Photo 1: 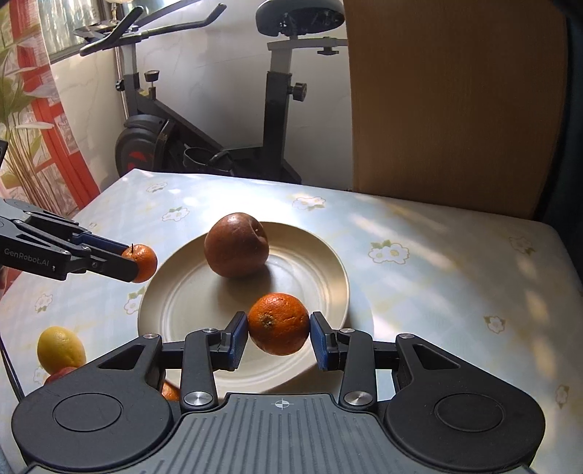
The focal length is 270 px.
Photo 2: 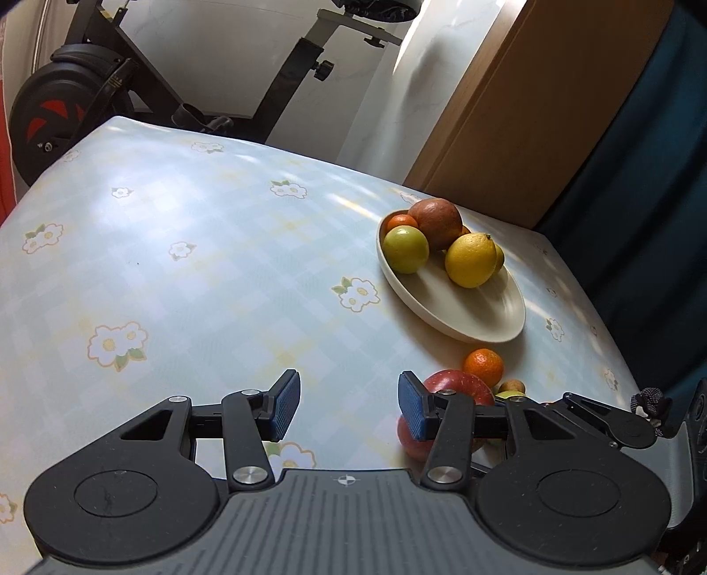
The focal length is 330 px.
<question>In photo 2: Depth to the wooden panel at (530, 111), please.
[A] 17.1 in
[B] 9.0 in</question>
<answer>[A] 17.1 in</answer>
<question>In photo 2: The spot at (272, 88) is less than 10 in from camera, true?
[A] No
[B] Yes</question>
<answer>[A] No</answer>
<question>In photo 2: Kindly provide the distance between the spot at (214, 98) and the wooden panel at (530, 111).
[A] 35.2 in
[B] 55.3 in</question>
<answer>[A] 35.2 in</answer>
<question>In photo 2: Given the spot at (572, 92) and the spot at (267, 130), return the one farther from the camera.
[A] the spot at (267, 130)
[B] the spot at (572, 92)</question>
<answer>[A] the spot at (267, 130)</answer>
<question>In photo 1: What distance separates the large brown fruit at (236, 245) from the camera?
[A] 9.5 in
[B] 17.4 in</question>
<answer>[A] 9.5 in</answer>
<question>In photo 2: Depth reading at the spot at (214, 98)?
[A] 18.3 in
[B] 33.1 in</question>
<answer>[B] 33.1 in</answer>
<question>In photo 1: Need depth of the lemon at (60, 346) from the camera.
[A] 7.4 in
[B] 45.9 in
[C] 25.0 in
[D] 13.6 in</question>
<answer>[A] 7.4 in</answer>
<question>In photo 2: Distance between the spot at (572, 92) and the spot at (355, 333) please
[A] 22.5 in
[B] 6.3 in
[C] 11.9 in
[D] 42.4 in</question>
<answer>[A] 22.5 in</answer>
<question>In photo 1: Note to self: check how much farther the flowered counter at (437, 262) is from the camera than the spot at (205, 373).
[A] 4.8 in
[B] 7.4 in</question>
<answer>[B] 7.4 in</answer>
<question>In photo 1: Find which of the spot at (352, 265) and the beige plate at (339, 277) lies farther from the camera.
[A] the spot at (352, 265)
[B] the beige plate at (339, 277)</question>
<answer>[A] the spot at (352, 265)</answer>
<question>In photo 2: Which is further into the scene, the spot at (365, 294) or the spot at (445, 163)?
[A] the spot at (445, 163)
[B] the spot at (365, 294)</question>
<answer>[A] the spot at (445, 163)</answer>
